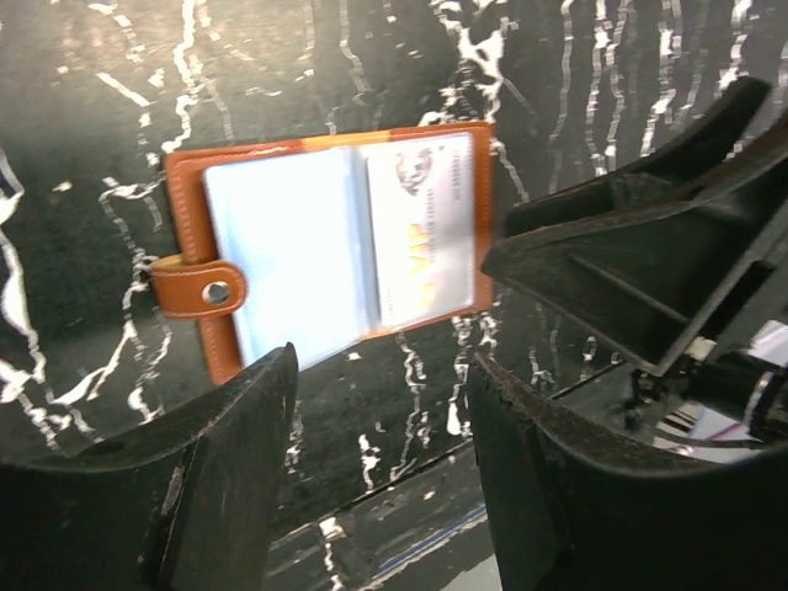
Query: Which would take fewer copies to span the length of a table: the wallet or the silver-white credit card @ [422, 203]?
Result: The wallet.
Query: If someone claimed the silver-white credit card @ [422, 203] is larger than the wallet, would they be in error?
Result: Yes.
